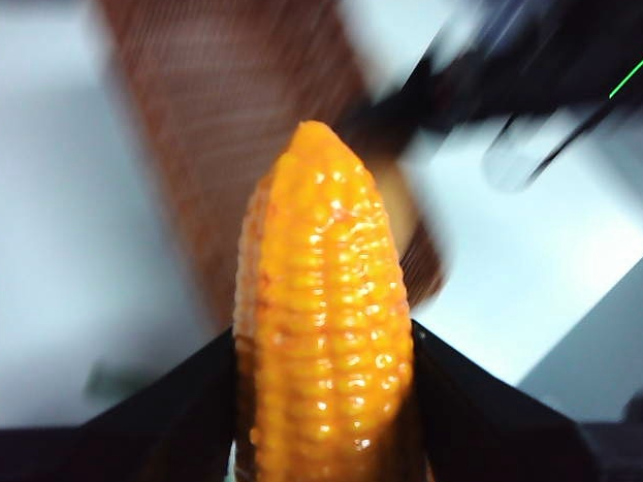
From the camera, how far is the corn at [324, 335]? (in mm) 96 millimeters.
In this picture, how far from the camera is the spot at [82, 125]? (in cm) 43.0 centimeters.
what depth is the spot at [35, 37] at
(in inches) 17.7 inches.
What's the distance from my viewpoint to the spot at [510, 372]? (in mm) 509 millimeters.
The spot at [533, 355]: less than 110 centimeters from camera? Yes.
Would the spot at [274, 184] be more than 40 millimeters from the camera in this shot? Yes.
